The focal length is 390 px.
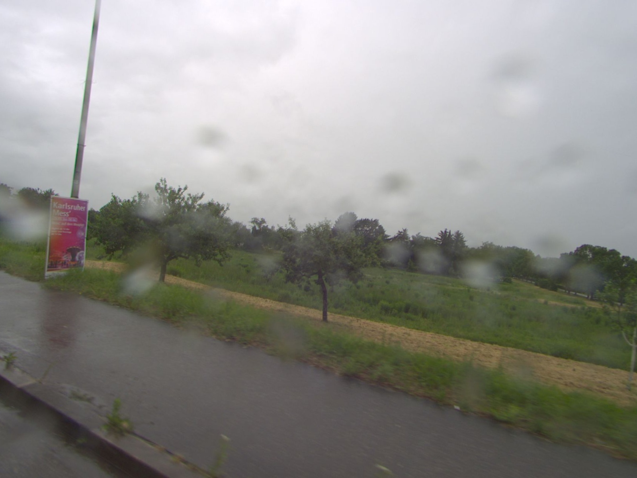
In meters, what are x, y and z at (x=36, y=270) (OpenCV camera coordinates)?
(-5.99, 0.64, 8.08)

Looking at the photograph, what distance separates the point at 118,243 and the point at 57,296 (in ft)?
56.8

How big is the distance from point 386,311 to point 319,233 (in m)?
17.5

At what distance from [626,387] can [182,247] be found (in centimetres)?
2131

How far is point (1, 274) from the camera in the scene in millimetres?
7722

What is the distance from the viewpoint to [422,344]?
16783 millimetres

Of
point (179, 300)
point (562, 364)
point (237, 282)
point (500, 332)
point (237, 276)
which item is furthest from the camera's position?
point (237, 276)

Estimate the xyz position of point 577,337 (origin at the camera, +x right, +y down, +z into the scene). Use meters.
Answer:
(17.69, 6.50, 27.46)

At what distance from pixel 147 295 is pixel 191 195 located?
20078mm

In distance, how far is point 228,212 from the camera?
24.2 metres

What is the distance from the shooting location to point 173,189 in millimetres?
24400

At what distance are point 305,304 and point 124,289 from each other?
2491 centimetres

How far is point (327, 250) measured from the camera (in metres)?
17.5

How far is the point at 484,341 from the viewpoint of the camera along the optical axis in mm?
25560

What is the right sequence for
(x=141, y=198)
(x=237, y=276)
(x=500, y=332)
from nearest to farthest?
1. (x=141, y=198)
2. (x=500, y=332)
3. (x=237, y=276)

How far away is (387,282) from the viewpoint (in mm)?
69930

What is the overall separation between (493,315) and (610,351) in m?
9.81

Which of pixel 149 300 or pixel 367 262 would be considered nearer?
pixel 149 300

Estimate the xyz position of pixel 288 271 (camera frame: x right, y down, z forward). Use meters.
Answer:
(-1.55, 1.57, 19.83)

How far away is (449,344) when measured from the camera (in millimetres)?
19774

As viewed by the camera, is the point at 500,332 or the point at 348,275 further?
the point at 500,332

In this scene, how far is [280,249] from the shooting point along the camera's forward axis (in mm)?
19092

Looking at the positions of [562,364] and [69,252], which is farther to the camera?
[562,364]
